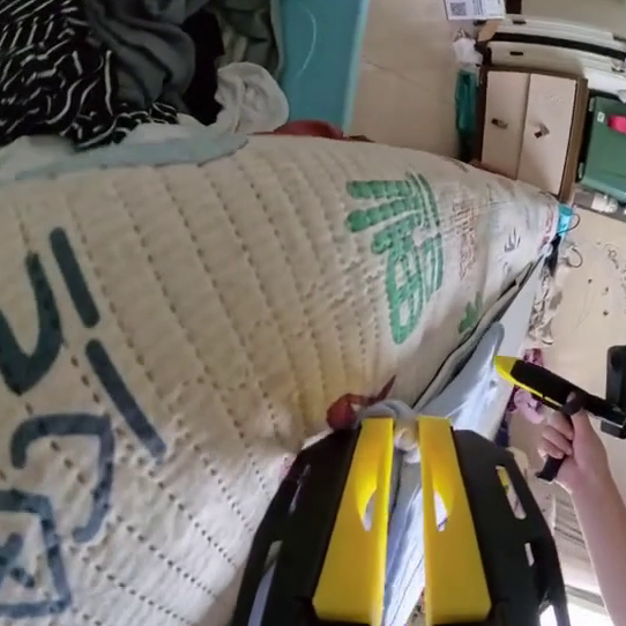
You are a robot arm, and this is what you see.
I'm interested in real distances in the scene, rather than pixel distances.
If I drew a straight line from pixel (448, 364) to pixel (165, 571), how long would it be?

30.9 cm

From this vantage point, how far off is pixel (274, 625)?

4.5 cm

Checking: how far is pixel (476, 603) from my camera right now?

4.0 cm

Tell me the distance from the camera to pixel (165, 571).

7.8 cm

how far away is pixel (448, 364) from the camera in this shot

31.6 cm

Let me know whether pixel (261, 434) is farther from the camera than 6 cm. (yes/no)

yes

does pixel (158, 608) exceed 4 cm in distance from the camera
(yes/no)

yes

